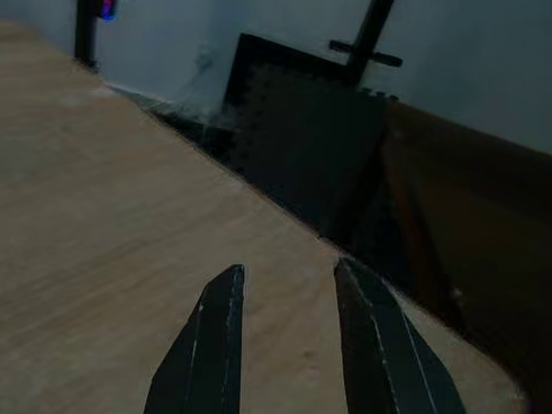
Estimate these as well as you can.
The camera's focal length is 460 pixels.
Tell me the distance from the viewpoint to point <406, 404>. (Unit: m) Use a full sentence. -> The range from the camera to point <406, 404> is 0.068 m.
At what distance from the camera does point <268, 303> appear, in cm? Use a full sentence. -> From the lens, point <268, 303> is about 29.8 cm away.
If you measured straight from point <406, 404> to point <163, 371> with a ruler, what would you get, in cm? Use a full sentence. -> The vector from point <406, 404> to point <163, 371> has a length of 3.9 cm.
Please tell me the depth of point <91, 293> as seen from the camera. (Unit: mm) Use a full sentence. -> From the lens, point <91, 293> is about 260 mm away.
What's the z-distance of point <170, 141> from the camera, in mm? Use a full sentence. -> The distance from the camera to point <170, 141> is 446 mm.
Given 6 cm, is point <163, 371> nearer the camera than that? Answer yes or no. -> No.
